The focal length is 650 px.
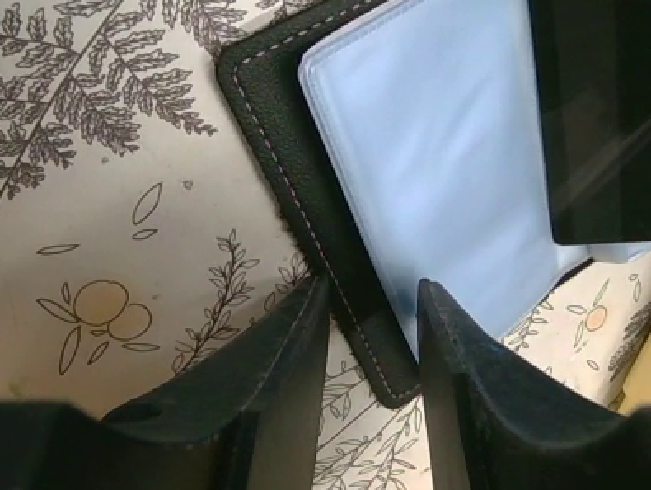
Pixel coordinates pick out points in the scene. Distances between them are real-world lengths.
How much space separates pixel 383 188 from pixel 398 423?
75 mm

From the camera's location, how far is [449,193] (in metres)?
0.15

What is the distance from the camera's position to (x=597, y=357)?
211 millimetres

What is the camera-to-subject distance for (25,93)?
0.11 m

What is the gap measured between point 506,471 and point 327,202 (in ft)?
0.30

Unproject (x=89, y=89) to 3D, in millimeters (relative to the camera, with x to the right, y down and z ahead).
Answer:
(-41, -27, 116)

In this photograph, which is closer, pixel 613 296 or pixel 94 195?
pixel 94 195

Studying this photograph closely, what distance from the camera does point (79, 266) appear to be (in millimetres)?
127

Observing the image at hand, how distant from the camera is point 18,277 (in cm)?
12.3

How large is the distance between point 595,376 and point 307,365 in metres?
0.14

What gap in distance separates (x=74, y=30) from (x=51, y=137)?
1.9 centimetres

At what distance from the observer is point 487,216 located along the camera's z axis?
156mm

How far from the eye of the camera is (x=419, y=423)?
185 millimetres

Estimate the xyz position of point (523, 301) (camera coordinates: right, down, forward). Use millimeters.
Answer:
(54, 15, 174)

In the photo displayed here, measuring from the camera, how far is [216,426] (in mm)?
70

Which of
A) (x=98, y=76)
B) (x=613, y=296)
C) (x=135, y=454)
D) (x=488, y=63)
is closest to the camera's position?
(x=135, y=454)

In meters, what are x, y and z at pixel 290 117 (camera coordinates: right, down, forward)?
(-0.007, -0.025, 0.128)

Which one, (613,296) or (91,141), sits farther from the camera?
(613,296)

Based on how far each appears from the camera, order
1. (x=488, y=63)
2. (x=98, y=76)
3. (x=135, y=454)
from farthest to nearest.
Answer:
(x=488, y=63) → (x=98, y=76) → (x=135, y=454)

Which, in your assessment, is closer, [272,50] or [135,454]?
[135,454]

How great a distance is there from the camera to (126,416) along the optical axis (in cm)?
7.6

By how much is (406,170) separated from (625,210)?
2.62 inches

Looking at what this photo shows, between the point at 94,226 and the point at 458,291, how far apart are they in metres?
0.09
